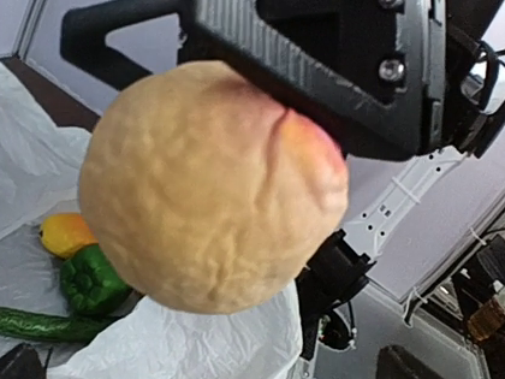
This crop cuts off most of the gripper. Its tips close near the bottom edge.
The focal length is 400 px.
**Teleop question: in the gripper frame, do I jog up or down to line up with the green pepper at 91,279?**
Down

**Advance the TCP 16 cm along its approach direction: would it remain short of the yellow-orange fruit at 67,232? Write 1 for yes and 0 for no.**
1

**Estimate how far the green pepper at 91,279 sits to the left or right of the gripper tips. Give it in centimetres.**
11.7 cm to the left

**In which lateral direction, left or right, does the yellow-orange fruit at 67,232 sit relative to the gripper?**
Left

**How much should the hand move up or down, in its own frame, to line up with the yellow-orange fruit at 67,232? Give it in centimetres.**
16.2 cm down

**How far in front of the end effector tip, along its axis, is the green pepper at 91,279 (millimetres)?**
About 239 mm

